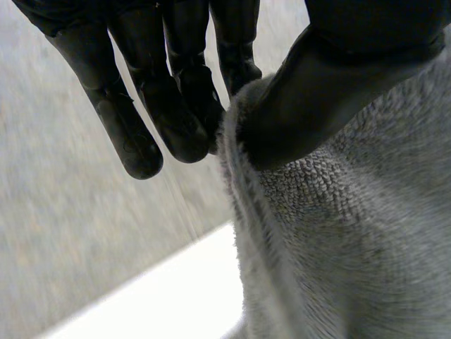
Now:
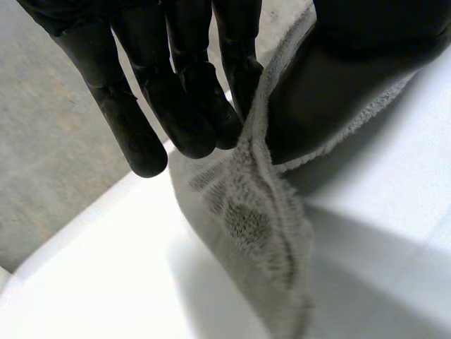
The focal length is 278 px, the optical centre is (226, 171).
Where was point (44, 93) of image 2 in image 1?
[14, 226]
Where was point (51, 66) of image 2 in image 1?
[32, 201]
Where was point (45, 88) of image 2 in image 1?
[16, 221]
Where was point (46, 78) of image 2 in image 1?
[22, 211]
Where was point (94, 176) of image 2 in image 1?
[33, 318]
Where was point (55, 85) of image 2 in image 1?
[28, 219]
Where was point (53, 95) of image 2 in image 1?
[22, 229]
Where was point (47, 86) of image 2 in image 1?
[20, 219]
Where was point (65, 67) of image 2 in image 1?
[46, 203]
